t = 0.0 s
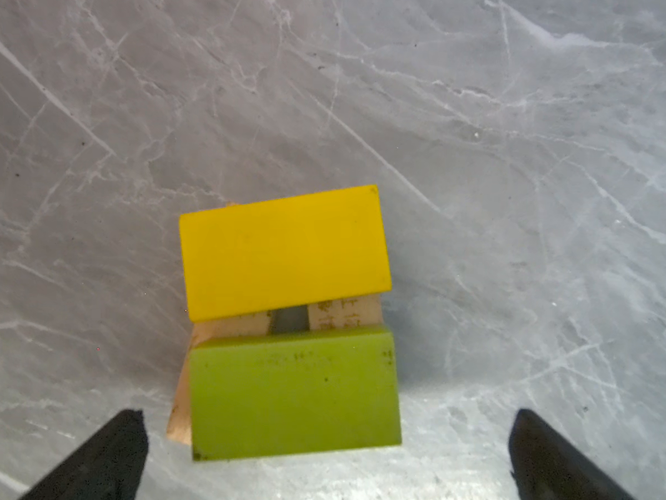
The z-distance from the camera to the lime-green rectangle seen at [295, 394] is 4.3 inches.
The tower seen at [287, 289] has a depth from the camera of 4.4 inches.
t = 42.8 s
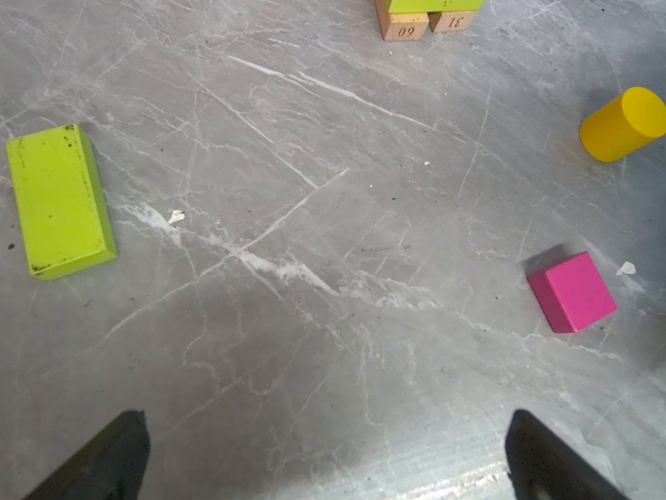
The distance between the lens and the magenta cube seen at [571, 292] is 7.4 inches.
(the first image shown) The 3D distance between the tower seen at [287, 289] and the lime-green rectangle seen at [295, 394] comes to 1.1 inches.
